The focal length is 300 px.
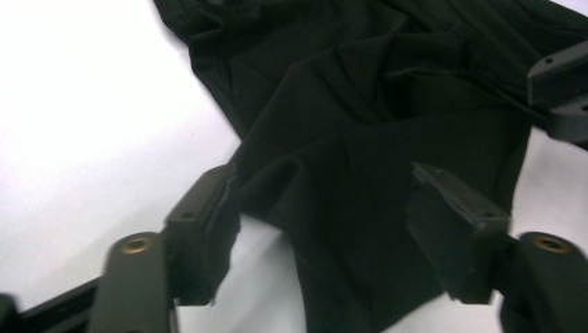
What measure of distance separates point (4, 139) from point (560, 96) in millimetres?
284

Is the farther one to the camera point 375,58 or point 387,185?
point 375,58

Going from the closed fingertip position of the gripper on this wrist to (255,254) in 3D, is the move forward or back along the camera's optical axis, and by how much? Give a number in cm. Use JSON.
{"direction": "forward", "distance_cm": 2.4}

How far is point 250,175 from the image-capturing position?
0.16 metres

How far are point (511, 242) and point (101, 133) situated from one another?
0.610ft

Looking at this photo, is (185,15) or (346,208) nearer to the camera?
(346,208)

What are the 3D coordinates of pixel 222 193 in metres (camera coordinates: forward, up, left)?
(0.083, -0.007, 0.020)

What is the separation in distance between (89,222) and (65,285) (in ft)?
0.09

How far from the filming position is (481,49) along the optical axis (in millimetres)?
253

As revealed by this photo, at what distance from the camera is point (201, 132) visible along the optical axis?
0.17 metres

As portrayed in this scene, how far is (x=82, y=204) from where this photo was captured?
0.462 ft

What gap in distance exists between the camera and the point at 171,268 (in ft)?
0.22

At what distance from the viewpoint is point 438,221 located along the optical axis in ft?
0.26

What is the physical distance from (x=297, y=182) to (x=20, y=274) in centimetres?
11.9

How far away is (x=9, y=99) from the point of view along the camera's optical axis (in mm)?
170

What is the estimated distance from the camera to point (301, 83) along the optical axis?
19.3 cm

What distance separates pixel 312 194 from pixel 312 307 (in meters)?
0.05

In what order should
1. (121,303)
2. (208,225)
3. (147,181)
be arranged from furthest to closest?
(147,181)
(208,225)
(121,303)

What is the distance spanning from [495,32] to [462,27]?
35 millimetres

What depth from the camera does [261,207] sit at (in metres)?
0.14

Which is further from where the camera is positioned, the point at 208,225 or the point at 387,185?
the point at 387,185

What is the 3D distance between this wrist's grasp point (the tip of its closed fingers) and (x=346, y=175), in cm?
4.9

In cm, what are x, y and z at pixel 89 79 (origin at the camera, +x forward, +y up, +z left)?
(18.7, 5.4, 12.8)

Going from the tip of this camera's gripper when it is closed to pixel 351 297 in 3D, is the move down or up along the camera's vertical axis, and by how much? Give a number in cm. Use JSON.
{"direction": "down", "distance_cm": 4.2}

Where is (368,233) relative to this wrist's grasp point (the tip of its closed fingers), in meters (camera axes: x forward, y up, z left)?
(0.025, -0.023, -0.024)

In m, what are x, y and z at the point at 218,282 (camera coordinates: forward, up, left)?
(0.077, -0.030, 0.019)

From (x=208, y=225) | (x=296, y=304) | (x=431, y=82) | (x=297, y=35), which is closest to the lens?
(x=208, y=225)
